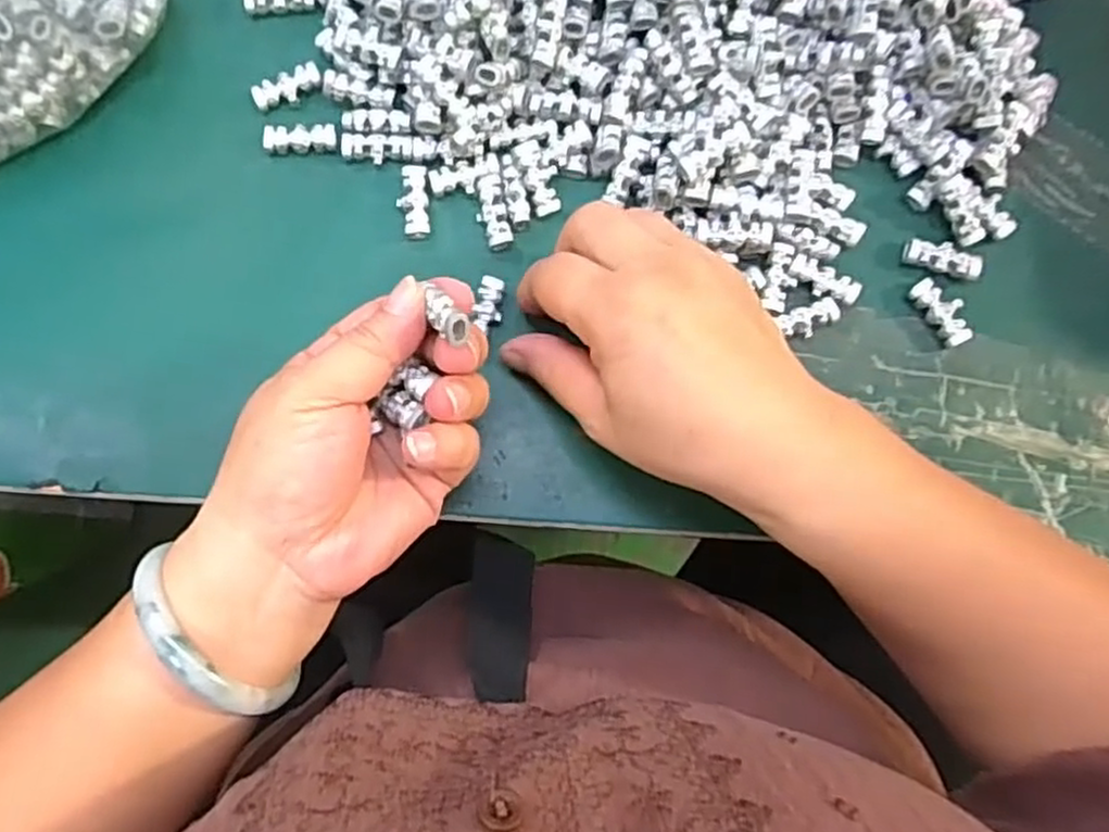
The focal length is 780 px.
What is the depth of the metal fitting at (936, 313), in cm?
32.4
